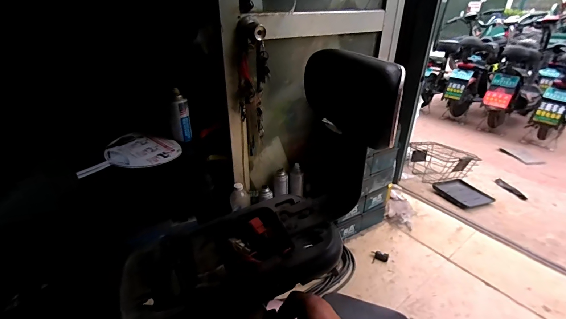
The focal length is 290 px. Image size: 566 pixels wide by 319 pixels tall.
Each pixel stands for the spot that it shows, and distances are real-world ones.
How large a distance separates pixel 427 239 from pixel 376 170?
1.297 ft

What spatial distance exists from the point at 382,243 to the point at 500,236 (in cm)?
51.7

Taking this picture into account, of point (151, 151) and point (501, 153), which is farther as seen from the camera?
point (501, 153)

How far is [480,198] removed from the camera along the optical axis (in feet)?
5.27

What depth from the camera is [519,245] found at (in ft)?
4.00

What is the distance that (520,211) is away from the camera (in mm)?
1507

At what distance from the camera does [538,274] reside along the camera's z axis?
1.09 metres

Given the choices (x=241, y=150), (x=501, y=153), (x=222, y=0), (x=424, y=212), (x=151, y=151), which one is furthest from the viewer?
(x=501, y=153)

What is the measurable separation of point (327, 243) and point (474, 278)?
929 millimetres

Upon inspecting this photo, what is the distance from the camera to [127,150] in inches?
36.18

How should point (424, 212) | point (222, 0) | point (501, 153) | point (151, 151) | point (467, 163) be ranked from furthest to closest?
point (501, 153) → point (467, 163) → point (424, 212) → point (151, 151) → point (222, 0)

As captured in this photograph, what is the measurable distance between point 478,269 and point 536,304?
0.19 m

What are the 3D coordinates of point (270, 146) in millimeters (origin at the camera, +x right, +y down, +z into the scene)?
(-47, -49, 1110)

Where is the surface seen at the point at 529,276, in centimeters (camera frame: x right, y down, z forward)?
(92.6, 43.9, 108.8)

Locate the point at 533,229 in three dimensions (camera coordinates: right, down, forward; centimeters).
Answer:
(117.1, 32.5, 135.6)

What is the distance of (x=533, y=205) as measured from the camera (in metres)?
1.62

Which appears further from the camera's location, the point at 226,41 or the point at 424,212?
the point at 424,212

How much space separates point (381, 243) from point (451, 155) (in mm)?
951

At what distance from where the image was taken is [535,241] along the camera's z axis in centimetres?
127.0

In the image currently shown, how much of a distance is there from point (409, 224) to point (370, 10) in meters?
0.94

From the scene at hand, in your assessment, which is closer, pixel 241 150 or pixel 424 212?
pixel 241 150

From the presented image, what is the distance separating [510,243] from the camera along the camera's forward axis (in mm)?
1230

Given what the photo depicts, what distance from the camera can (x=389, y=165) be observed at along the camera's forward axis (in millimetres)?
1250
